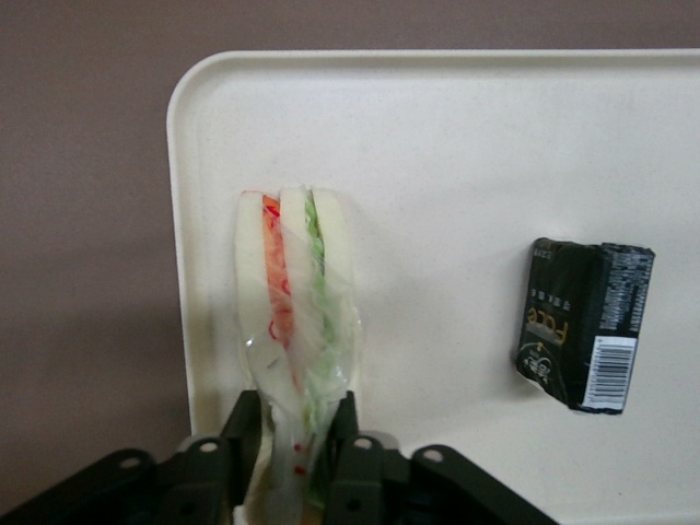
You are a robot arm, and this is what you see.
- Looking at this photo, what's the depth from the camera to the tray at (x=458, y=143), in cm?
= 21.4
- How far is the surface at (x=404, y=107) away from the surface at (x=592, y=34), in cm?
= 10.3
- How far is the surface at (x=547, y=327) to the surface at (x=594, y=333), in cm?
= 2.4
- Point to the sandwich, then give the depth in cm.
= (x=294, y=316), 15.9 centimetres
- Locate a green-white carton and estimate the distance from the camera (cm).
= not found
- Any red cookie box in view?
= no
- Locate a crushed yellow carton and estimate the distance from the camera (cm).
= crushed yellow carton not visible
